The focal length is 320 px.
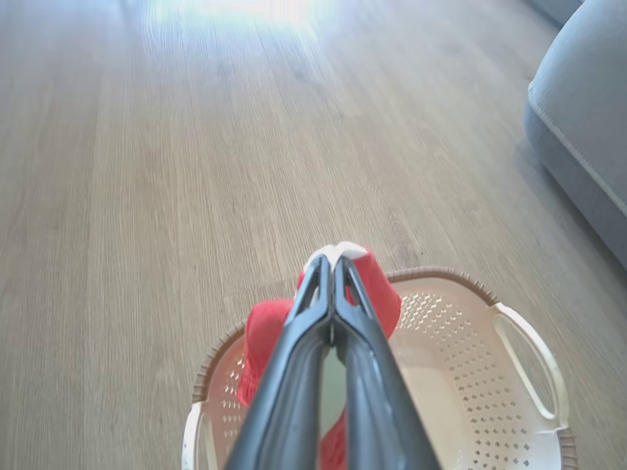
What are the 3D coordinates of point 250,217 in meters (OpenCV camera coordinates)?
(-0.104, -0.029, 0.539)

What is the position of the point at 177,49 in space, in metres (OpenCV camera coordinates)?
(-0.324, -0.443, 0.768)

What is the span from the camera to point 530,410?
0.890 feet

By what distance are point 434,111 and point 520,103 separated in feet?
0.693

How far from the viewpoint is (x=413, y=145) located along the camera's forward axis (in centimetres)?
60.8

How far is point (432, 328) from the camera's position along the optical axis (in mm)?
390

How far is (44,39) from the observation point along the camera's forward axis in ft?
2.623

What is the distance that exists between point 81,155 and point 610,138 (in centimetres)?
85.8

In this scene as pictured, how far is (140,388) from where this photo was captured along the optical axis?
16.63 inches

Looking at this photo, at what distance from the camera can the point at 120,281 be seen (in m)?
0.494

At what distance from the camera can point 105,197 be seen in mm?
567

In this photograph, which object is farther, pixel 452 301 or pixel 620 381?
pixel 620 381

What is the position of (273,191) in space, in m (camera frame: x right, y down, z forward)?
(-0.069, -0.076, 0.563)

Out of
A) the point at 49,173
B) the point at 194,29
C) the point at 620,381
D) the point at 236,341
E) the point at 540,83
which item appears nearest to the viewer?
the point at 236,341

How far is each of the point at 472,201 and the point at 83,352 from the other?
631mm

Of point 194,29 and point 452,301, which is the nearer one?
point 452,301

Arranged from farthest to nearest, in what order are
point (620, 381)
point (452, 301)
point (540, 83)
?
point (540, 83)
point (620, 381)
point (452, 301)

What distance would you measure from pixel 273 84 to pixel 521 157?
0.542m

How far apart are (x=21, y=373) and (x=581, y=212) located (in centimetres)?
84.5

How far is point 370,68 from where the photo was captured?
726 mm

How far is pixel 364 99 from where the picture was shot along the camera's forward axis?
67.3 cm

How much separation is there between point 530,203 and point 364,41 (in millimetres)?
563

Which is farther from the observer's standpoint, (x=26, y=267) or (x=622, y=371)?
(x=26, y=267)
